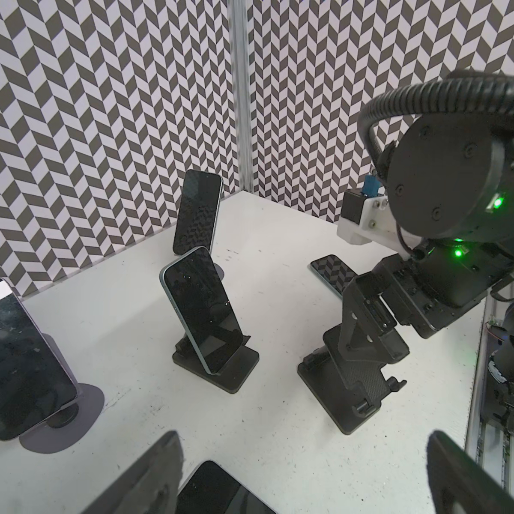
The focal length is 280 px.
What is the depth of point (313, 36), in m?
0.639
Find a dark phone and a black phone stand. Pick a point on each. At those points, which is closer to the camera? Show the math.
Dark phone: at (189, 279), depth ≈ 34.2 cm
Black phone stand: at (237, 368), depth ≈ 42.0 cm
Compare the depths: 34.2 < 42.0
Closer to the camera: dark phone
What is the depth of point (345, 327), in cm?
27.1
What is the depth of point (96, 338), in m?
0.452
